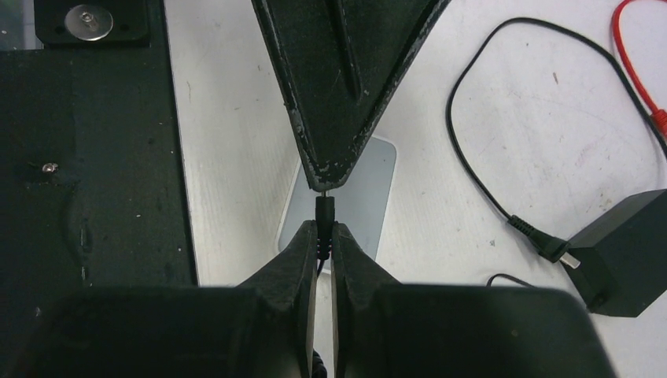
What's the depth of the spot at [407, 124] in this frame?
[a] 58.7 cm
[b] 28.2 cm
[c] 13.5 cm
[b]
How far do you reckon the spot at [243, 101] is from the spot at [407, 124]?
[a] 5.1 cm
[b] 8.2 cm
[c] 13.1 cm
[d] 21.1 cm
[c]
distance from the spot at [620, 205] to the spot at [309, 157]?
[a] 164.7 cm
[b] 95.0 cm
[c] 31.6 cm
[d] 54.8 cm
[c]
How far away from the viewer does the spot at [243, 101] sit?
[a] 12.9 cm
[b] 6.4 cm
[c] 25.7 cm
[c]
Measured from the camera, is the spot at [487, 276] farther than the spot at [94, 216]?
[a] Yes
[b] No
[a]
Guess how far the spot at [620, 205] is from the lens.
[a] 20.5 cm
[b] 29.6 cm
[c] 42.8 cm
[b]
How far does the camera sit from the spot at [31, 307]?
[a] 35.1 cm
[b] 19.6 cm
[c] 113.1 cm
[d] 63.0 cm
[b]
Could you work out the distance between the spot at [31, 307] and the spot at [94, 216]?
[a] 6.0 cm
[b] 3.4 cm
[a]
